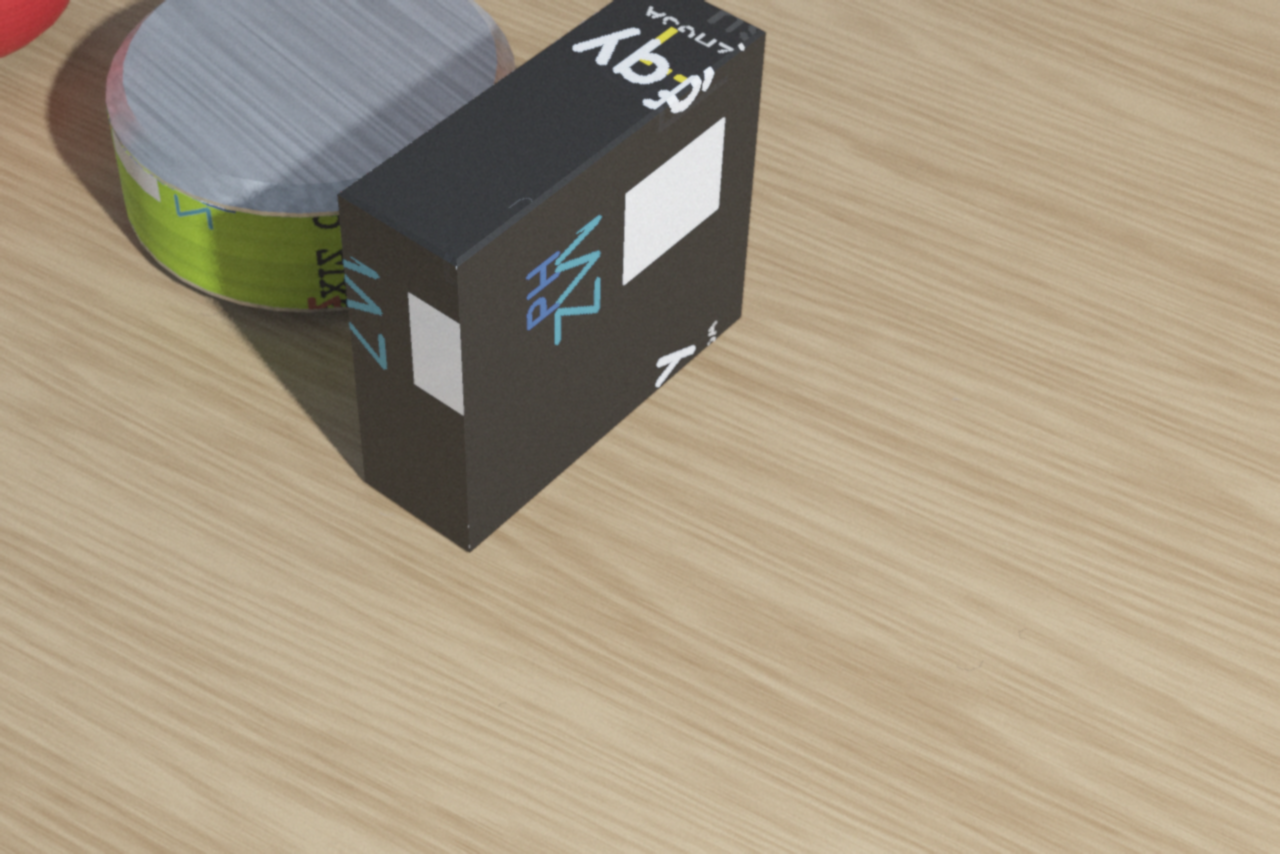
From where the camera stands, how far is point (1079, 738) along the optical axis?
0.384 m

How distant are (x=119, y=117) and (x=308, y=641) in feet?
0.397

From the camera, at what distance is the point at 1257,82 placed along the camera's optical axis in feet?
1.682

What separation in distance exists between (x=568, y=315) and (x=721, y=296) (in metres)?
0.056

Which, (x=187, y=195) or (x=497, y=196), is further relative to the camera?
(x=187, y=195)

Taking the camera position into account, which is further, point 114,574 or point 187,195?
point 187,195

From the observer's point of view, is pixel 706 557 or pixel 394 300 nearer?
pixel 394 300

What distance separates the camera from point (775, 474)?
16.71 inches

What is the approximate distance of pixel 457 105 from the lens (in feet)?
1.454

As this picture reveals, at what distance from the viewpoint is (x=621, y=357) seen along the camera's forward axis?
1.370 feet

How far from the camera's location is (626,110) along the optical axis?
0.381 meters

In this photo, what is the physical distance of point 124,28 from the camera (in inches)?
20.25

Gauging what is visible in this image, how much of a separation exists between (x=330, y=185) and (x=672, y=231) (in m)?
0.070

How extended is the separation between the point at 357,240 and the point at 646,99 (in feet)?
0.188

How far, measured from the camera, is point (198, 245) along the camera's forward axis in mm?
439

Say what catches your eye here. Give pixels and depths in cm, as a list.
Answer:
- can [280,128]: 43.7 cm

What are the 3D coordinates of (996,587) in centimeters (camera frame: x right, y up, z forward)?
(6.7, -3.0, 40.7)

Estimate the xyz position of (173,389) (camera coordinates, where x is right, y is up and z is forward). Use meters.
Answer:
(-0.093, 0.007, 0.435)
